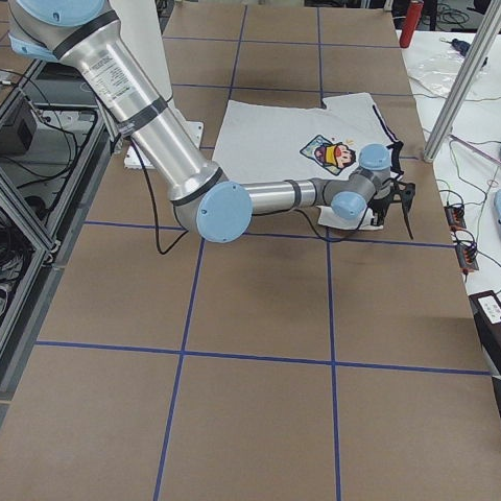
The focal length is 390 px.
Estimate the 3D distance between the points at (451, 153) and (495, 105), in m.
0.470
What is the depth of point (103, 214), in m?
1.290
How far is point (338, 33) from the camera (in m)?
1.987
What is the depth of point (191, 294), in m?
1.122
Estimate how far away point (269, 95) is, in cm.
168.6
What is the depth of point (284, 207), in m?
0.994
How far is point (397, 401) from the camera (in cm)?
95.3
